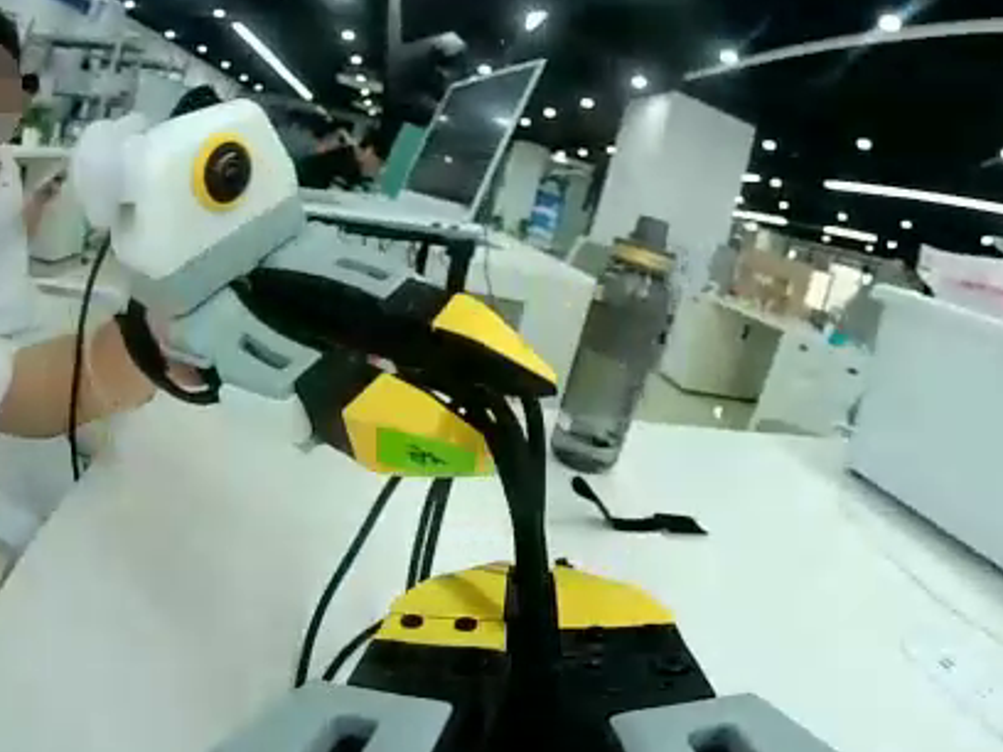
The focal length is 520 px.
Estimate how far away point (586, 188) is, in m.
5.502
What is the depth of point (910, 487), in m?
0.547
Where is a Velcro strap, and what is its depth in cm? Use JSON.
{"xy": [635, 517], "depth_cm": 42.4}
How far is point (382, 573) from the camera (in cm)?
27.1
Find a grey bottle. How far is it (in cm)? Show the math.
Pixel: (623, 352)
Edge pixels: (580, 332), (657, 358)
Size in pixels = √((657 - 580)² + (358 - 332)²) = 81 px
Actual size ≈ 7.6 cm
Depth = focal length × actual size / size in pixels = 520 × 7.6 / 81 = 48.8 cm
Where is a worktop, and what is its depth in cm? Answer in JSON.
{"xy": [156, 637], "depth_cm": 15.4}
